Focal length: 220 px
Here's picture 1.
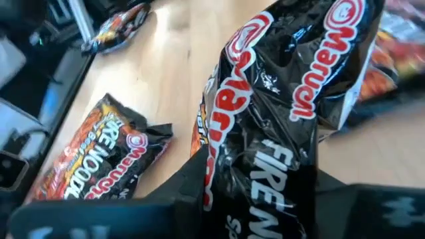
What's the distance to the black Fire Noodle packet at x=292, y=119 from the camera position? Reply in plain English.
The black Fire Noodle packet at x=292, y=119 sits about 6.9 centimeters away.

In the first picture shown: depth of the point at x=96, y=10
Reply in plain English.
The point at x=96, y=10 sits about 52.3 centimeters away.

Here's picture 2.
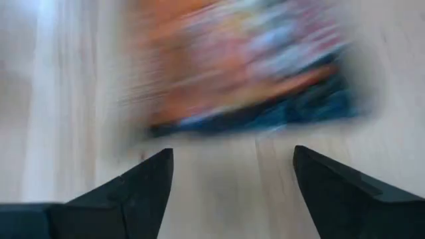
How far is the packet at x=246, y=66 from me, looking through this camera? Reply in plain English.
It's about 12.4 centimeters away.

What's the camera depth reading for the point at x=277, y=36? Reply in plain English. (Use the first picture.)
7.4 centimeters.

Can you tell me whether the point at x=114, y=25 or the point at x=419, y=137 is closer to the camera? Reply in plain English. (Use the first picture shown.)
It's the point at x=419, y=137.

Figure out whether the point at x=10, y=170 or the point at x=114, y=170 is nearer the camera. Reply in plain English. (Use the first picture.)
Closer: the point at x=114, y=170

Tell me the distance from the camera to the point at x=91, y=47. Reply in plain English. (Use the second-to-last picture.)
It's 42.5 centimeters away.

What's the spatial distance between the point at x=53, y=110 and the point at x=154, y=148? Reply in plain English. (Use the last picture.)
Somewhere around 7.1 centimeters.

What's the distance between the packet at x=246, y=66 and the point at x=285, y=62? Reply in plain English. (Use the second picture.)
2.2 centimeters or so.

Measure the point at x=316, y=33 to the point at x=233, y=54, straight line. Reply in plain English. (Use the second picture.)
About 5.0 centimeters.

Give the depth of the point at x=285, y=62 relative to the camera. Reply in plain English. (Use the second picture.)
The depth is 12.2 centimeters.

